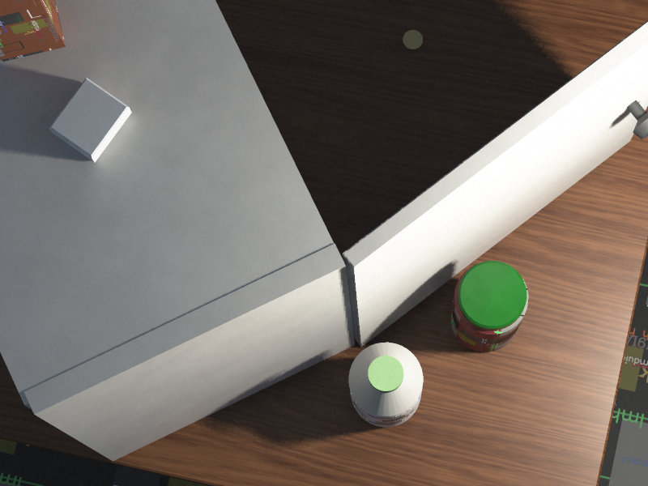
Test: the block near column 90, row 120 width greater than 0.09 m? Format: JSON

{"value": false}

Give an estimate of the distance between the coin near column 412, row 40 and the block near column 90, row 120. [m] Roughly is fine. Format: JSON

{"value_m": 0.6}

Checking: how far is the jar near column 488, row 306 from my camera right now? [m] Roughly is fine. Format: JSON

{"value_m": 1.9}

